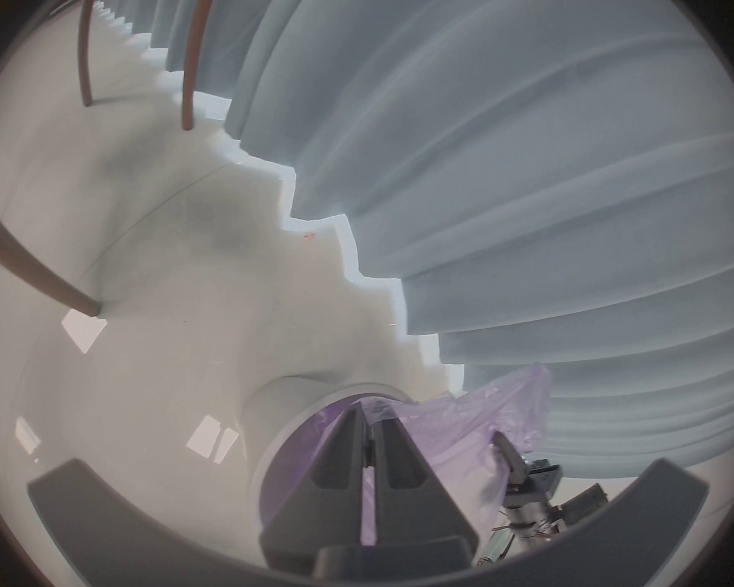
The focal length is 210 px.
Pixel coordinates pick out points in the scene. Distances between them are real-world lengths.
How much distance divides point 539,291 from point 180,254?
2.095ft

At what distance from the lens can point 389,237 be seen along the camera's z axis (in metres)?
0.42

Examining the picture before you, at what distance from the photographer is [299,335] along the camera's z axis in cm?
40.9

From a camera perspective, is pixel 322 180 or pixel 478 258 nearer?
pixel 322 180

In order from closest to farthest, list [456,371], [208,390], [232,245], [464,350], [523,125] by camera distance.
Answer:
1. [523,125]
2. [208,390]
3. [232,245]
4. [464,350]
5. [456,371]

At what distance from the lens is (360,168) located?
1.073 ft

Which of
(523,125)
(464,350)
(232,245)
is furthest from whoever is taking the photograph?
(464,350)

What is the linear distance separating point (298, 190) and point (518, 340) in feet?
1.97

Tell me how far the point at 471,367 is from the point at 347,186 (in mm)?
680

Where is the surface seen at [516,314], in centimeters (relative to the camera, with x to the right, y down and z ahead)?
(27.9, 3.9, 34.4)

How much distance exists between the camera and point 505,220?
0.27m

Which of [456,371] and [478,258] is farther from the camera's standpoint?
[456,371]

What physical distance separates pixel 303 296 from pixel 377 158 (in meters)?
0.30

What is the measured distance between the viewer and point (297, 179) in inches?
16.50

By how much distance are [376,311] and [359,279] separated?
0.303ft

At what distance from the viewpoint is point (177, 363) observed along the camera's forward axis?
10.40 inches

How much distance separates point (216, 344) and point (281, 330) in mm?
123

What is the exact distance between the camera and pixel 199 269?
313 millimetres

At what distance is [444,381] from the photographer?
0.67 metres

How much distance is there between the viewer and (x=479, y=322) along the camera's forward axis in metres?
0.41

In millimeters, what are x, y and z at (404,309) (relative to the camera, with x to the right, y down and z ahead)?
(104, 45, 581)

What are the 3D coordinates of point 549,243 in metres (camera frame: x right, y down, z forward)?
(0.322, -0.089, 0.297)

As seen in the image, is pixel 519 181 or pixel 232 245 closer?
pixel 519 181
